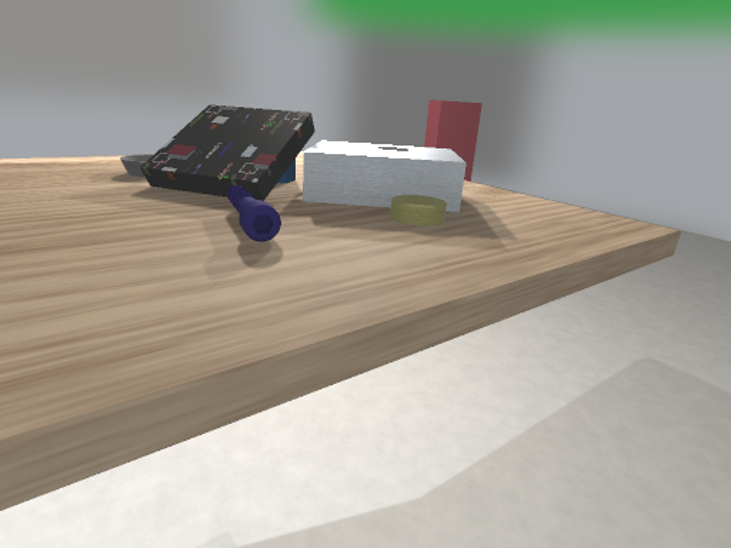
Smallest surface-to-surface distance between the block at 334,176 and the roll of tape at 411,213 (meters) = 0.014
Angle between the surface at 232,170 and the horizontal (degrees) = 27
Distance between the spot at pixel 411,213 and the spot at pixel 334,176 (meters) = 0.112
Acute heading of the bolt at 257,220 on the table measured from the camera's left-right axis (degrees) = 65
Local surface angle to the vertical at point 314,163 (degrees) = 0
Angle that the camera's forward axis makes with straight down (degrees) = 68
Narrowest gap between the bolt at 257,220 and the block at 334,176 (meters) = 0.071
